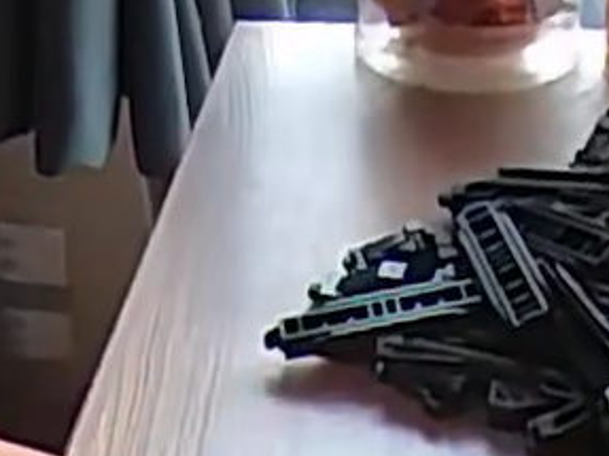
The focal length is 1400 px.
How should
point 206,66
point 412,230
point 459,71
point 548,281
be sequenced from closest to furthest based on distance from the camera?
point 548,281 < point 412,230 < point 459,71 < point 206,66

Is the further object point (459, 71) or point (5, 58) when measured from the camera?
point (5, 58)

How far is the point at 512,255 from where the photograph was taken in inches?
19.78

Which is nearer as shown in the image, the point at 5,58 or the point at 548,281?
the point at 548,281

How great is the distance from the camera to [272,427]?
498 millimetres

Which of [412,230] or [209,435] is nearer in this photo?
[209,435]

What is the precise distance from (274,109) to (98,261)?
27.16 inches

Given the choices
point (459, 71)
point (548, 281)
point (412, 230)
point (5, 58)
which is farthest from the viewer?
point (5, 58)

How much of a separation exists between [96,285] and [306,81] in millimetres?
720

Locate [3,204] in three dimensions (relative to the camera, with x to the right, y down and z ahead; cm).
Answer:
(-27.5, -2.3, 132.7)

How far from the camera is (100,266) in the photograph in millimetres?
1345

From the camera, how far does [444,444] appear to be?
0.475 metres

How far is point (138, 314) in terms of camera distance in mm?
536

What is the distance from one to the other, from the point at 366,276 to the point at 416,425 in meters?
0.074

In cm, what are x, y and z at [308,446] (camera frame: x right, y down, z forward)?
(0.2, 7.4, 48.6)

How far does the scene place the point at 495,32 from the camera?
686 millimetres

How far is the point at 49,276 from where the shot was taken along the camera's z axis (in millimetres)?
1376

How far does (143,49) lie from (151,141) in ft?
0.265

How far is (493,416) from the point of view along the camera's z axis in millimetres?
474

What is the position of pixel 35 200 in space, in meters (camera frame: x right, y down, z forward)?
(-0.244, -0.027, 1.315)

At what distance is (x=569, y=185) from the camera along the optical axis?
0.566 meters

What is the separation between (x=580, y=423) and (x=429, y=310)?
75 millimetres

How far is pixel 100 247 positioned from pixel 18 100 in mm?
376
